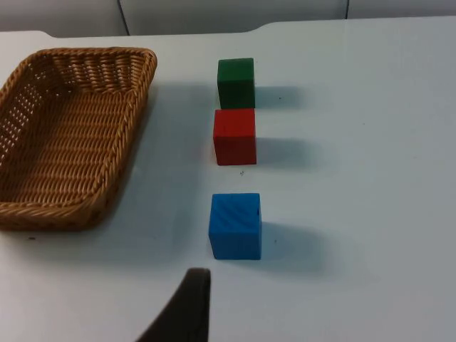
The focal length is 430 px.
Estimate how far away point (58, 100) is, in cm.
65.4
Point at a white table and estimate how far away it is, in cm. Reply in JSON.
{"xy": [370, 179], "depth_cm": 51.0}
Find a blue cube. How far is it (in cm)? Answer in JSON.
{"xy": [235, 225], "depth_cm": 41.8}
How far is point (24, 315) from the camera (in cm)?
43.5
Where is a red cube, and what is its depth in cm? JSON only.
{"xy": [235, 136], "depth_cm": 50.2}
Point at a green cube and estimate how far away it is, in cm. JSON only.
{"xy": [235, 83], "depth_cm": 56.6}
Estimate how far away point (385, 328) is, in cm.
39.3
